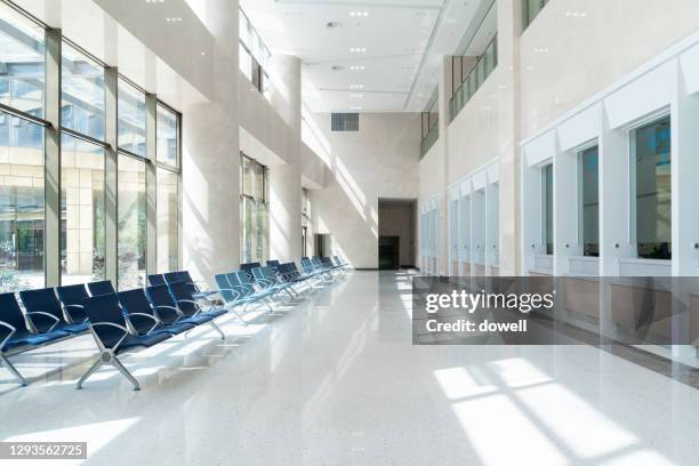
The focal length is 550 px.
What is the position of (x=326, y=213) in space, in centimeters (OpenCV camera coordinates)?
(-110, -94, 2603)

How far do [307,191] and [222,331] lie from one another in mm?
19026

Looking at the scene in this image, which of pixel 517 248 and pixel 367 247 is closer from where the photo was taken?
pixel 517 248

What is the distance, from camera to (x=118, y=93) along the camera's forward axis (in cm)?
909

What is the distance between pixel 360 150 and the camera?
1020 inches

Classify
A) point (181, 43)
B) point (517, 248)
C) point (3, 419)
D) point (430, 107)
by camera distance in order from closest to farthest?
point (3, 419)
point (181, 43)
point (517, 248)
point (430, 107)

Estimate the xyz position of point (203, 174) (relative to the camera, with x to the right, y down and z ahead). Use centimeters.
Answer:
(-274, -111, 1041)

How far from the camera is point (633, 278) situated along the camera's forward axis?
6410mm

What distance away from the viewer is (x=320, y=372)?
5277 mm

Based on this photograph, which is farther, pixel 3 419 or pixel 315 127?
pixel 315 127

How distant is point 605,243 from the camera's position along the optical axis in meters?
6.91

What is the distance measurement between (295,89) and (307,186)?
7.73 metres

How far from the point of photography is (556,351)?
6.41 m

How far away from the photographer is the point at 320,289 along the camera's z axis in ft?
49.9

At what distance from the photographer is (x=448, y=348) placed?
6484mm

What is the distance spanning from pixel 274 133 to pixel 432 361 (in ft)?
35.5

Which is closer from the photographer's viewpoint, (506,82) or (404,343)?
(404,343)

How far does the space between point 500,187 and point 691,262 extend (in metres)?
6.05

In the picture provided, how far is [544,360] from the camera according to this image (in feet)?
19.3

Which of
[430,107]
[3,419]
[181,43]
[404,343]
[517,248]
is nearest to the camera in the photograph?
[3,419]

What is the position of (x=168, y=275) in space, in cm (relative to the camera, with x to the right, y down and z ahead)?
(-290, 69, 888)

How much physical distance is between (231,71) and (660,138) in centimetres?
761

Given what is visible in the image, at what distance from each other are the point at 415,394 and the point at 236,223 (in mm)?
7252
